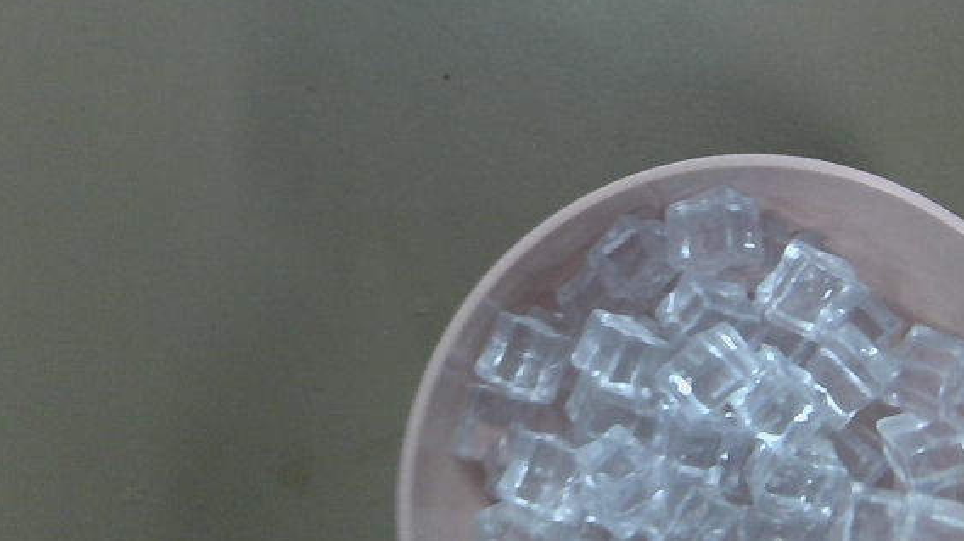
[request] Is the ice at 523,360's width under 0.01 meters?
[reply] No.
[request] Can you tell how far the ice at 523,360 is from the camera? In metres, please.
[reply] 0.258 meters.
